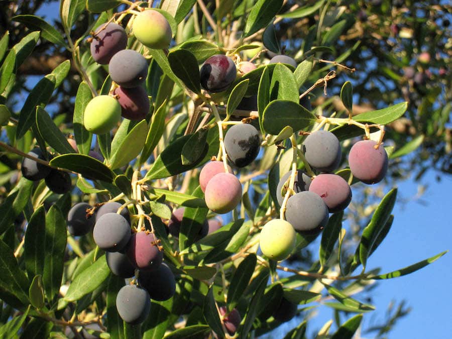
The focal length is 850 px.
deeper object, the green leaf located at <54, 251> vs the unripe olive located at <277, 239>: the green leaf
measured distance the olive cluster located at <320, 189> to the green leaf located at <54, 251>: 15.1 cm
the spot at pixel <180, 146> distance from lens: 41.0 cm
